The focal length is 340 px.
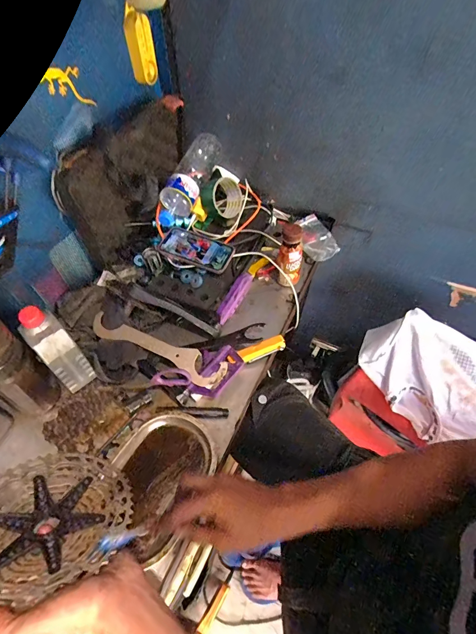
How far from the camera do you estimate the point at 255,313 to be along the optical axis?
73.6 cm

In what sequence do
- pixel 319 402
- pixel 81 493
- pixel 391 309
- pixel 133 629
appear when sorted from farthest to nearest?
pixel 319 402
pixel 391 309
pixel 81 493
pixel 133 629

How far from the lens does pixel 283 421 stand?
0.583 meters

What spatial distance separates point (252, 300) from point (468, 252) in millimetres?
509

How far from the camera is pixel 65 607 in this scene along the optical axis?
0.313m

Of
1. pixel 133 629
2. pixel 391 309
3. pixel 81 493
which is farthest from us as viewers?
pixel 391 309

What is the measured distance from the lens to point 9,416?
57.2cm

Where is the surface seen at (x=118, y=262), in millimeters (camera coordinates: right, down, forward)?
(-260, -118, 728)

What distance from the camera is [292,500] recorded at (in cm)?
40.2

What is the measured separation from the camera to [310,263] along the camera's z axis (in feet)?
2.634

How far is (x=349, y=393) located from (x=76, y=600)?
33.39 inches

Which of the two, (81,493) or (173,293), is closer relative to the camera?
(81,493)

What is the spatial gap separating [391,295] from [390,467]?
0.733 metres

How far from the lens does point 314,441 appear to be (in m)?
0.567

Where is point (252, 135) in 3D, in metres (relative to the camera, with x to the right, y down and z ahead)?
(0.033, -0.416, 0.769)

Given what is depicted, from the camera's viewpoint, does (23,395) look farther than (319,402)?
No

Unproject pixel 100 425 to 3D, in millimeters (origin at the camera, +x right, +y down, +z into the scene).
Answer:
(-240, 189, 587)

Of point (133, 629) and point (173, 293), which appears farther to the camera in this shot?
point (173, 293)

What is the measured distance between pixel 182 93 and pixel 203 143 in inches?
4.43

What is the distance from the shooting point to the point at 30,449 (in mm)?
562

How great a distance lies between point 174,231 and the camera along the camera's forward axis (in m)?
0.738

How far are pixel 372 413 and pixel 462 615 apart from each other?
2.666 ft

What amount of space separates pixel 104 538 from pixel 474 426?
2.564 feet
